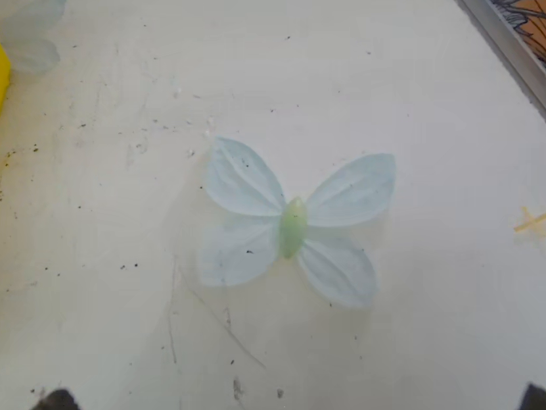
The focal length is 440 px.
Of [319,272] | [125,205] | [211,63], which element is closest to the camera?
[319,272]

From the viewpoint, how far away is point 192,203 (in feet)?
0.760

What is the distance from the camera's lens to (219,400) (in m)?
0.186

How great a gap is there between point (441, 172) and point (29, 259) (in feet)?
0.693

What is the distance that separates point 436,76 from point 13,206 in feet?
0.830

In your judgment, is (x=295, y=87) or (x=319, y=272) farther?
(x=295, y=87)

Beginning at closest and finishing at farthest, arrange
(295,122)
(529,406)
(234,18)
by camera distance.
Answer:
(529,406) → (295,122) → (234,18)

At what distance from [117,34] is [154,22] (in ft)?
0.087

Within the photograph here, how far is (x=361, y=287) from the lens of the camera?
207 mm

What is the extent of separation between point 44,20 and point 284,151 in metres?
0.200

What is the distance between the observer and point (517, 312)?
200 mm

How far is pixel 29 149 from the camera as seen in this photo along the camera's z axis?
25.1 cm

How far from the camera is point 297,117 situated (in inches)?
10.22

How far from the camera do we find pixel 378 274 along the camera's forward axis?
0.211 meters

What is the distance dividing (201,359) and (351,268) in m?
0.076

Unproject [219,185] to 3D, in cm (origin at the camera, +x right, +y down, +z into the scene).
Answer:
(-2.7, -1.0, 23.6)

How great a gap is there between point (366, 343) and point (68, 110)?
0.207 meters

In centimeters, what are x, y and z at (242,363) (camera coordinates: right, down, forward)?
(-1.2, 6.0, 19.2)

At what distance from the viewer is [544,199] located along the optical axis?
229 mm

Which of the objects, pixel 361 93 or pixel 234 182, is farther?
pixel 361 93

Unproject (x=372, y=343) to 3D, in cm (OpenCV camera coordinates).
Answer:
(4.3, 5.5, 19.5)

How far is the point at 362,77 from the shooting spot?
275mm

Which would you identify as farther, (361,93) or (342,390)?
(361,93)
